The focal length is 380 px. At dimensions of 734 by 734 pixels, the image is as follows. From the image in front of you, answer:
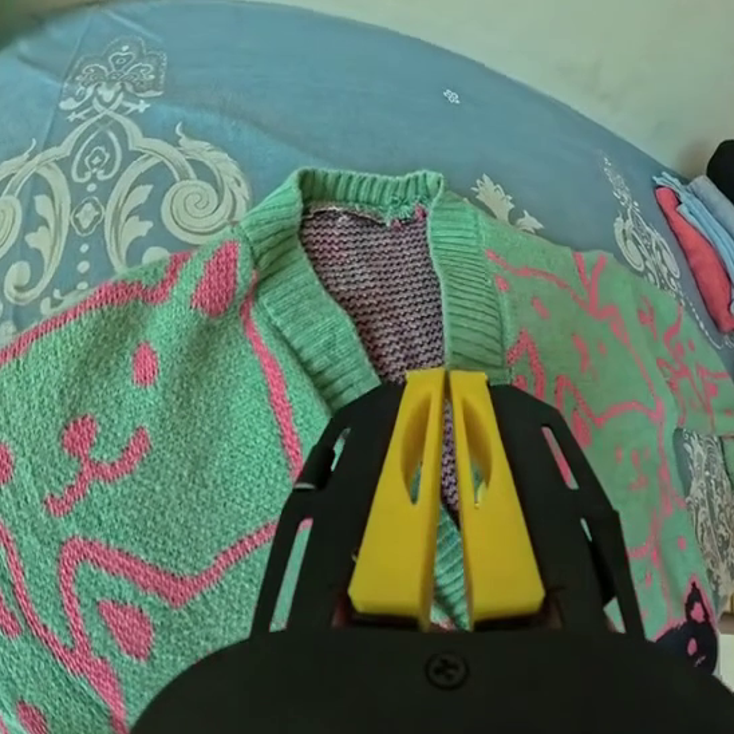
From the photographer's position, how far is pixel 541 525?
0.222ft

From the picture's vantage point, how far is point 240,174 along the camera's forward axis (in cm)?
28.9

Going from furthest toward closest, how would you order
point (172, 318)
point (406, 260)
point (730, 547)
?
point (730, 547) → point (406, 260) → point (172, 318)

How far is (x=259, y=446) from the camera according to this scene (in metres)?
0.225

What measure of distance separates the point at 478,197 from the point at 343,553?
0.411 meters

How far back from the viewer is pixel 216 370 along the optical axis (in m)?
0.234

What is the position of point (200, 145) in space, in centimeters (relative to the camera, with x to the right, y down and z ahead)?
(-15.1, -18.8, 28.2)

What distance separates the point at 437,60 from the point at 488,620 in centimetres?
64.3

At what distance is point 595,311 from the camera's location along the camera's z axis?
36.7 cm

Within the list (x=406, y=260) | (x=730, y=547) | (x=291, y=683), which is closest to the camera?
(x=291, y=683)

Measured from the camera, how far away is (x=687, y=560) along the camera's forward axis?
31.0 cm

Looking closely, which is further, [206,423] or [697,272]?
[697,272]

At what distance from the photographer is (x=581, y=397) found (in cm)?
31.9

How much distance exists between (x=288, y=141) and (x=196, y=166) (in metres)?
0.088

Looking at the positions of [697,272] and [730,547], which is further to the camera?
[697,272]

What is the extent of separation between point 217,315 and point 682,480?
60.5 centimetres

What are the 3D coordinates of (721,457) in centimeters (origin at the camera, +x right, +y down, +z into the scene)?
(63.3, 16.2, 46.5)

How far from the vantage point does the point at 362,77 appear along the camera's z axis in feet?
1.232

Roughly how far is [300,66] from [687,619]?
79.1 centimetres

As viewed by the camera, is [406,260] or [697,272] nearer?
[406,260]

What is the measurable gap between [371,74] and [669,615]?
2.421 feet

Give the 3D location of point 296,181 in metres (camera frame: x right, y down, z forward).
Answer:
(-0.053, -0.129, 0.248)

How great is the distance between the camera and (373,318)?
0.932 feet
